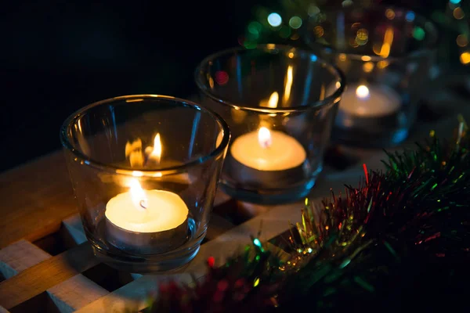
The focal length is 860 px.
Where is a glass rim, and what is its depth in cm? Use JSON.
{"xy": [144, 172], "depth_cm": 35.5}
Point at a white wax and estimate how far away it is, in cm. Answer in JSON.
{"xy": [149, 217], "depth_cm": 39.2}
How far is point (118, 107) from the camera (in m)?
0.411
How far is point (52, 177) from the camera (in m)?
0.443
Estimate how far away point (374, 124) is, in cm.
49.8
